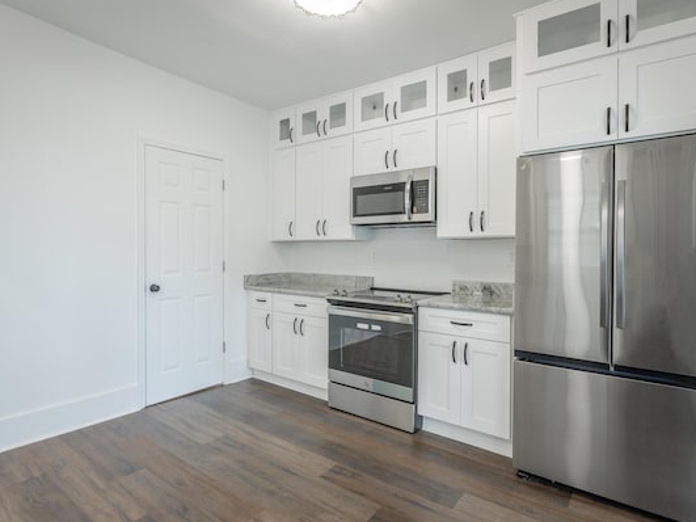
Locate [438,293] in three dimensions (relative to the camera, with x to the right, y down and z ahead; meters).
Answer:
(0.76, 0.27, 3.43)

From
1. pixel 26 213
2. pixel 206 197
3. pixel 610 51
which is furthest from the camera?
pixel 206 197

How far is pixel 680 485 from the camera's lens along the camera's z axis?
6.20 feet

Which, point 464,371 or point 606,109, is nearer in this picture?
point 606,109

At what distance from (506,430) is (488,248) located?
1.37 metres

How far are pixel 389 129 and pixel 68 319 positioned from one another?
9.28 feet

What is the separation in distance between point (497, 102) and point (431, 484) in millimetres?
2504

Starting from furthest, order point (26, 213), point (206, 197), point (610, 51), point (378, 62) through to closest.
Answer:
point (206, 197), point (378, 62), point (26, 213), point (610, 51)

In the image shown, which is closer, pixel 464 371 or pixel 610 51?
pixel 610 51

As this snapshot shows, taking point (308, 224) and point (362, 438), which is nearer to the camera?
point (362, 438)

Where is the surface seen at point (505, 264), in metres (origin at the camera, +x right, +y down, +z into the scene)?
(1.22, 0.03, 3.16)

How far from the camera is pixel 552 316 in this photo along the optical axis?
2218 mm

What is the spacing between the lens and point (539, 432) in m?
2.27

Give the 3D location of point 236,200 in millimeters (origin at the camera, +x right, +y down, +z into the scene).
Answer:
(-1094, -598, 3987)

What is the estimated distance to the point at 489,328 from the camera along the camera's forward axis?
258 cm

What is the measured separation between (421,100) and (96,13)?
2.31 meters

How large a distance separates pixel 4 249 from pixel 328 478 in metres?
2.44

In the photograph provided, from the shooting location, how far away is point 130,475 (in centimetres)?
229

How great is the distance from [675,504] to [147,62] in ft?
14.3

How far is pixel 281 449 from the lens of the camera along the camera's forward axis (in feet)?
8.56

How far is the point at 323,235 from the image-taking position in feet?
12.8

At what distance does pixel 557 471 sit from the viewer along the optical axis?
221 cm

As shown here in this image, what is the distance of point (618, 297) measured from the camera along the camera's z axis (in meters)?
2.03
